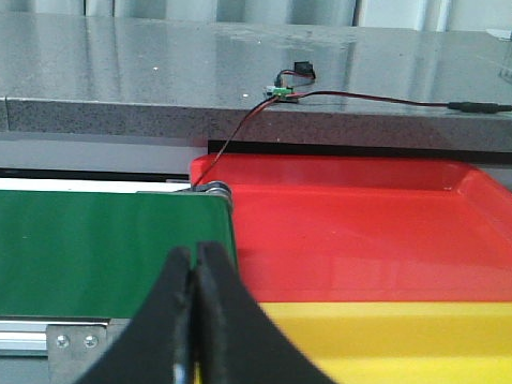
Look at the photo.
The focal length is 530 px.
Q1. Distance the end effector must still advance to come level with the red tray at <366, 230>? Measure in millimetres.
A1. 362mm.

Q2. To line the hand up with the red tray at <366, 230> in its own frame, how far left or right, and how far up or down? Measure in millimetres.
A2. 168mm to the right / 193mm down.

